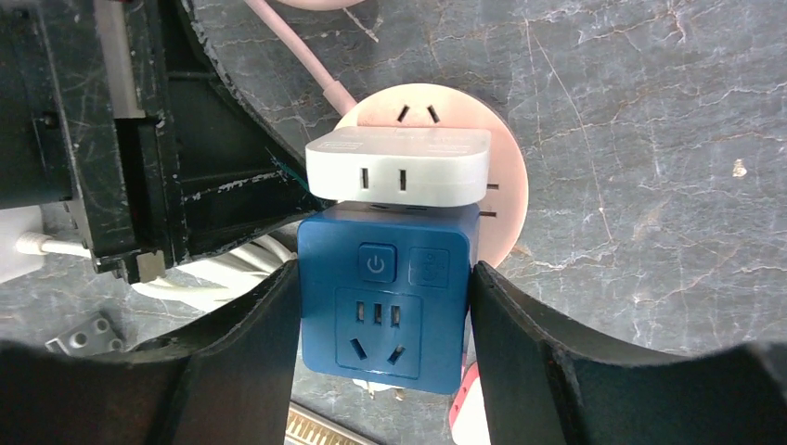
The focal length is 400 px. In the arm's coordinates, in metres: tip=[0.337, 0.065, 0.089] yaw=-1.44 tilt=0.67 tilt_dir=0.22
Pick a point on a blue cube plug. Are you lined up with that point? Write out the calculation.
Blue cube plug: at (386, 255)
Where the gripper would land if it went straight down: (387, 268)
Gap right in the image ≈ 0.002 m
Gap up in the image ≈ 0.012 m
Image right, in the arm's axes = (cos(yaw), sin(yaw)) = (cos(-1.44), sin(-1.44)) = (0.130, -0.991)
Image up, in the arm's axes = (-sin(yaw), cos(yaw)) = (0.991, 0.130)
Move = gap right · image right + gap up · image up = 0.002 · (0.130, -0.991) + 0.012 · (0.991, 0.130) = (0.012, 0.000) m
New position = tip + move = (0.337, 0.065) + (0.012, 0.000) = (0.349, 0.065) m
Distance to move = √(0.012² + 0.000²) = 0.012 m
Lined up (within 0.02 m)? 0.012 < 0.02, so yes
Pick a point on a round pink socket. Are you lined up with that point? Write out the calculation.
Round pink socket: at (421, 106)
Where the gripper would land if it went straight down: (387, 268)
Gap right in the image ≈ 0.012 m
Gap up in the image ≈ 0.061 m
Image right, in the arm's axes = (cos(yaw), sin(yaw)) = (cos(-1.44), sin(-1.44)) = (0.130, -0.991)
Image up, in the arm's axes = (-sin(yaw), cos(yaw)) = (0.991, 0.130)
Move = gap right · image right + gap up · image up = 0.012 · (0.130, -0.991) + 0.061 · (0.991, 0.130) = (0.062, -0.004) m
New position = tip + move = (0.337, 0.065) + (0.062, -0.004) = (0.399, 0.061) m
Distance to move = √(0.062² + (-0.004)²) = 0.062 m
Lined up (within 0.02 m)? 0.062 ≥ 0.02, so no
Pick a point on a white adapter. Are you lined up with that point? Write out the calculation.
White adapter: at (372, 164)
Where the gripper would land if it went straight down: (387, 268)
Gap right in the image ≈ -0.004 m
Gap up in the image ≈ 0.040 m
Image right, in the arm's axes = (cos(yaw), sin(yaw)) = (cos(-1.44), sin(-1.44)) = (0.130, -0.991)
Image up, in the arm's axes = (-sin(yaw), cos(yaw)) = (0.991, 0.130)
Move = gap right · image right + gap up · image up = -0.004 · (0.130, -0.991) + 0.040 · (0.991, 0.130) = (0.039, 0.009) m
New position = tip + move = (0.337, 0.065) + (0.039, 0.009) = (0.376, 0.074) m
Distance to move = √(0.039² + 0.009²) = 0.040 m
Lined up (within 0.02 m)? 0.040 ≥ 0.02, so no
